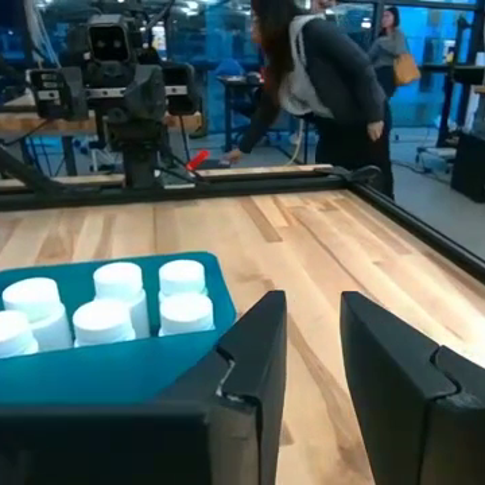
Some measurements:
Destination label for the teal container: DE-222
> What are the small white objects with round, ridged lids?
White capped bottles
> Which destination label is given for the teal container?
DE-222
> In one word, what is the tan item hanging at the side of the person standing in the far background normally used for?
Carrying
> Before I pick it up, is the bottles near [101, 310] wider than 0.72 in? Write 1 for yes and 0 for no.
1
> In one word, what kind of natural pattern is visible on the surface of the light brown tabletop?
Woodgrain
